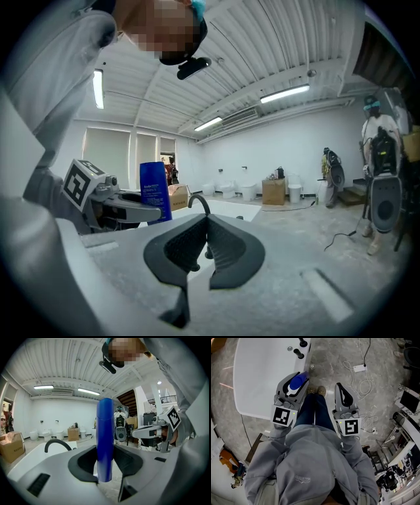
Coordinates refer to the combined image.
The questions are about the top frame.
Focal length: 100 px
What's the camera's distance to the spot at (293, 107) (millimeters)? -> I'd estimate 2108 mm.
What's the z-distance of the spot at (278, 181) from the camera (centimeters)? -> It's about 215.4 cm away.
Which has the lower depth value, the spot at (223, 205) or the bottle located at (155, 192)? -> It looks like the bottle located at (155, 192) is nearer.
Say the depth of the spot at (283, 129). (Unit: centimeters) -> About 258.3 cm from the camera.
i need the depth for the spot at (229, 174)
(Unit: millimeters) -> Looks like 3938 mm.
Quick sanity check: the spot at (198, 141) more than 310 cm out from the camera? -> yes
